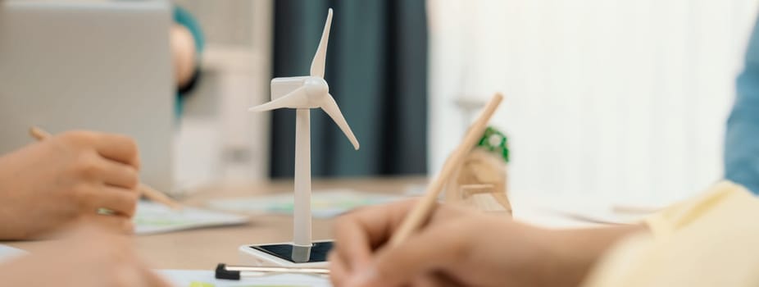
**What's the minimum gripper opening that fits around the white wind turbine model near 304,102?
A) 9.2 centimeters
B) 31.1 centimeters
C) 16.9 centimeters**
A

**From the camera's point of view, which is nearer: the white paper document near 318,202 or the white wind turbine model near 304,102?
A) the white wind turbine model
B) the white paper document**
A

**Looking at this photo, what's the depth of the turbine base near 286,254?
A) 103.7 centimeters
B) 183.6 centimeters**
A

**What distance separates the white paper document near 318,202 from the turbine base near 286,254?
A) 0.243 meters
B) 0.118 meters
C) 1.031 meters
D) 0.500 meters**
D

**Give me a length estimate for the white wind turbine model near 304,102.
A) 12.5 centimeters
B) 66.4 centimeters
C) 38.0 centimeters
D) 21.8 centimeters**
D

